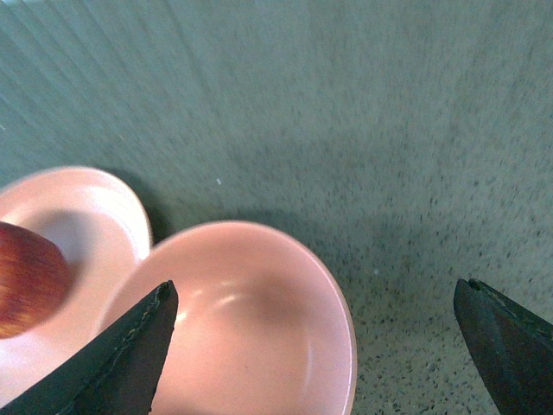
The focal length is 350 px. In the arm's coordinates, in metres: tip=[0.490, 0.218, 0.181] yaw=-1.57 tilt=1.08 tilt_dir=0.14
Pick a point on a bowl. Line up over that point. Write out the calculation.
Bowl: pixel (250, 320)
Where the gripper would land: (331, 338)
Gap right in the picture ≈ -0.053 m
Gap up in the picture ≈ 0.019 m
Picture right, in the arm's axes = (cos(yaw), sin(yaw)) = (cos(-1.57), sin(-1.57)) = (0.001, -1.000)
Picture up, in the arm's axes = (-sin(yaw), cos(yaw)) = (1.000, 0.001)
Move = gap right × picture right + gap up × picture up = -0.053 × (0.001, -1.000) + 0.019 × (1.000, 0.001) = (0.019, 0.053) m
Goal = tip + move = (0.490, 0.218) + (0.019, 0.053) = (0.509, 0.271) m
Distance to move = √(0.019² + 0.053²) = 0.056 m
Already lined up (within 0.02 m)? 0.056 ≥ 0.02, so no
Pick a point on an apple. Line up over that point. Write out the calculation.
Apple: pixel (26, 277)
Where the gripper would land: (331, 338)
Gap right in the picture ≈ -0.189 m
Gap up in the picture ≈ 0.041 m
Picture right, in the arm's axes = (cos(yaw), sin(yaw)) = (cos(-1.57), sin(-1.57)) = (0.001, -1.000)
Picture up, in the arm's axes = (-sin(yaw), cos(yaw)) = (1.000, 0.001)
Move = gap right × picture right + gap up × picture up = -0.189 × (0.001, -1.000) + 0.041 × (1.000, 0.001) = (0.041, 0.189) m
Goal = tip + move = (0.490, 0.218) + (0.041, 0.189) = (0.531, 0.407) m
Distance to move = √(0.041² + 0.189²) = 0.193 m
Already lined up (within 0.02 m)? 0.193 ≥ 0.02, so no
